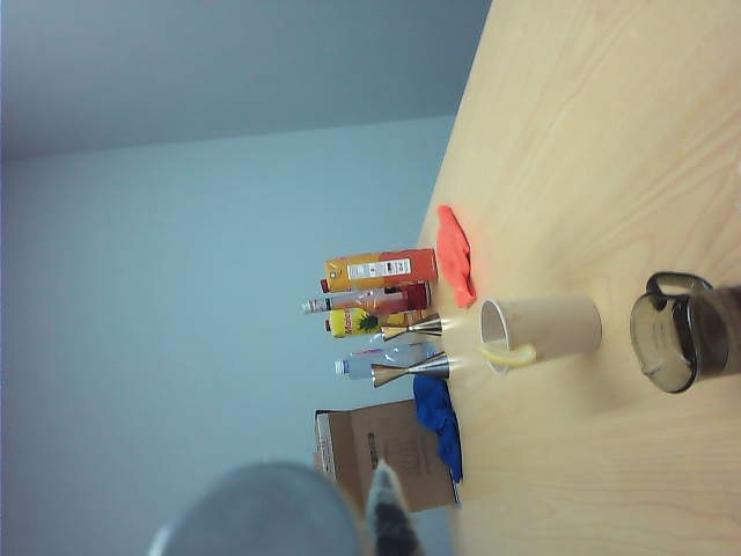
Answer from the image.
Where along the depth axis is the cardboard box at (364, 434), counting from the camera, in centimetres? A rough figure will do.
Estimated at 128 centimetres.

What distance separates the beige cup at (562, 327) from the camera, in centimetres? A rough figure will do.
About 47 centimetres.

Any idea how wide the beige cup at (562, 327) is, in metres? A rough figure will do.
Best guess: 0.06 metres.

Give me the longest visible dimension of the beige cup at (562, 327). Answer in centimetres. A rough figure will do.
About 11 centimetres.

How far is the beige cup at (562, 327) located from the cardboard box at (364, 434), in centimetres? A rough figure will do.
89 centimetres or so.

